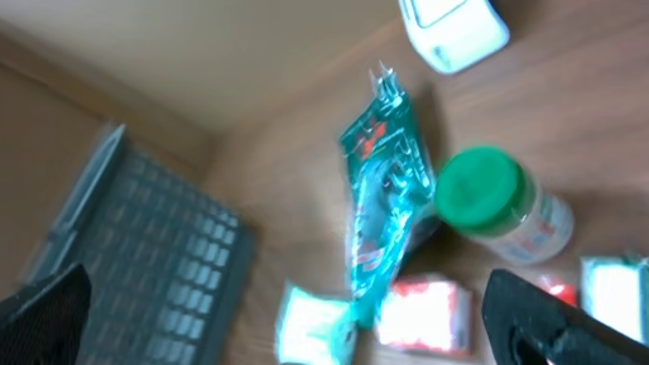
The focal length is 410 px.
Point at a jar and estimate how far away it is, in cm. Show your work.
Location: (496, 206)
Opposite edges: (445, 165), (560, 251)
Size in pixels = sqrt((560 - 445)**2 + (251 - 165)**2) = 144 px
Real size ~ 10.3 cm
Distance from the camera = focal length * real size / size in pixels = 410 * 10.3 / 144 = 29.3 cm
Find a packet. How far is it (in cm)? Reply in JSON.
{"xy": [389, 171], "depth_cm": 46.3}
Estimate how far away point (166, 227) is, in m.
0.596
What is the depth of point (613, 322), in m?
0.238
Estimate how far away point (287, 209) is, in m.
0.666
